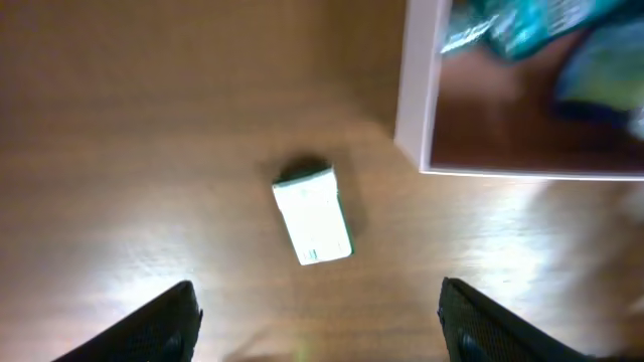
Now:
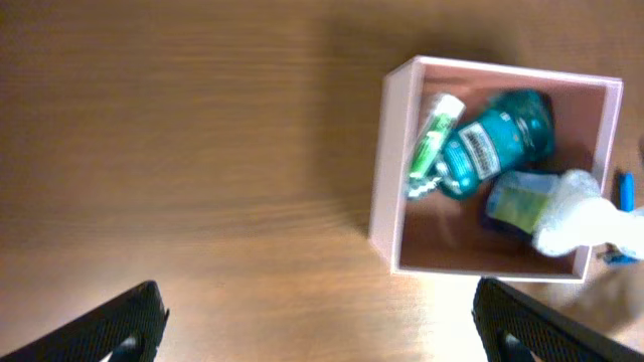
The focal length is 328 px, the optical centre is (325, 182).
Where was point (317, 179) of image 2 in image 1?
[322, 57]
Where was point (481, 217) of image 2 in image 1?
[548, 104]
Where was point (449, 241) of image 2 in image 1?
[500, 138]
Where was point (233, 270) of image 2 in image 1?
[228, 179]
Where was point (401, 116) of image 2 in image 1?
out of view
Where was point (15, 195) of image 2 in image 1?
out of view
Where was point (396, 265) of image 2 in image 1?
[426, 162]
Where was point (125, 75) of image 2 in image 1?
out of view
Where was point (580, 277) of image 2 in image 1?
out of view
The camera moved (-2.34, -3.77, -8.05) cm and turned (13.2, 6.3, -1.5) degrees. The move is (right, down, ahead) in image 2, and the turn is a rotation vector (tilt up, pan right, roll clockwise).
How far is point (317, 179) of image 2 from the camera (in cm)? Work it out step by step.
In image 1: (322, 57)
Lens distortion: small
Corrected for the turn = (322, 57) rotated by (-13.2, -6.3, 1.5) degrees = (289, 137)
Disparity in y = 137 − 179 = -42 px
Pixels from centre = 137 − 182 = -45 px
Depth = (focal length × move down − pixels from centre × move ahead) / disparity = (328 × (-3.77) − (-45) × (-8.05)) / (-42) = (-1236.56 − 362.25) / (-42) = -1598.81 / (-42) = 38.1 cm
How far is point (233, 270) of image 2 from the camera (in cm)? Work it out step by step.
In image 1: (228, 179)
Lens distortion: small
Corrected for the turn = (228, 179) rotated by (-13.2, -6.3, 1.5) degrees = (183, 254)
Disparity in x = 183 − 233 = -50 px
Pixels from centre = 183 − 325 = -142 px
Depth = (focal length × move right − pixels from centre × move ahead) / disparity = (328 × (-2.34) − (-142) × (-8.05)) / (-50) = (-767.52 − 1143.1) / (-50) = -1910.62 / (-50) = 38.2 cm
